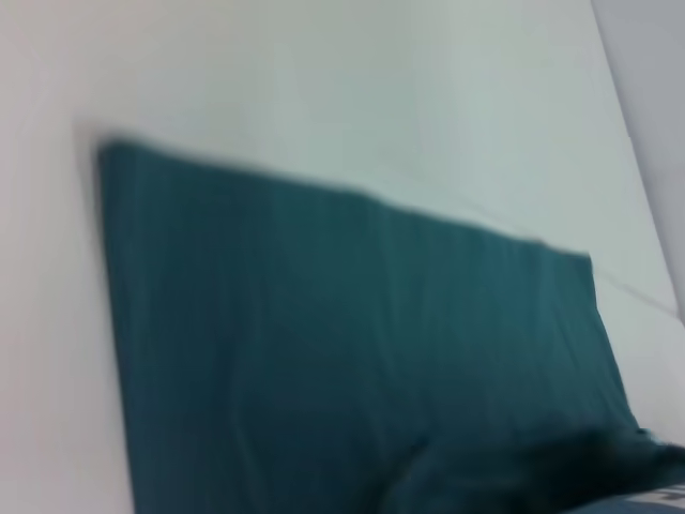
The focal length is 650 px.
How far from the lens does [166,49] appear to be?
13.72 inches

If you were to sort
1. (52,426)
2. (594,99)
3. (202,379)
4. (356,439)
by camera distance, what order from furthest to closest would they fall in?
(594,99), (356,439), (202,379), (52,426)

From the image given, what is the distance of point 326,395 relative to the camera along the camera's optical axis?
344mm

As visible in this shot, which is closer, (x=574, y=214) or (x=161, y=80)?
(x=161, y=80)

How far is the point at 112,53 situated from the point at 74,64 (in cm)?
2.5

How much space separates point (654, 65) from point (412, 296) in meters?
0.753

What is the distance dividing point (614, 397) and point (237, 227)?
16.81 inches

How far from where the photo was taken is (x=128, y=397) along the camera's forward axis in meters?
0.265

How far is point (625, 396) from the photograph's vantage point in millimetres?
627

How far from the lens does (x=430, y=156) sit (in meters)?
0.519

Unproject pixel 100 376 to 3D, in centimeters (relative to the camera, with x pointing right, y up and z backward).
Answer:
(-9.4, -4.6, -26.2)

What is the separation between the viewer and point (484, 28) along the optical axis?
695 millimetres

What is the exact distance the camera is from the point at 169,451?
0.269m

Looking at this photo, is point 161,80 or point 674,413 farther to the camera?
point 674,413

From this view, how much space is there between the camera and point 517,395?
0.482m

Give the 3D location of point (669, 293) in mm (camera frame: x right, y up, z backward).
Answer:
(437, -43, -861)

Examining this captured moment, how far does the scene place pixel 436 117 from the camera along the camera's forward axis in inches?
21.60

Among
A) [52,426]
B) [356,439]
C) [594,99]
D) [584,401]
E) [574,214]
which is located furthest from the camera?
[594,99]

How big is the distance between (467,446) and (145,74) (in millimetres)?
289

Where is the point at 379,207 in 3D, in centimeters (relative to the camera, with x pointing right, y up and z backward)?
(3.0, 3.7, -44.2)

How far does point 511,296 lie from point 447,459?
0.181 meters

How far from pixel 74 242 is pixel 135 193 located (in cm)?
3.8

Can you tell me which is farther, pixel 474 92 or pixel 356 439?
pixel 474 92
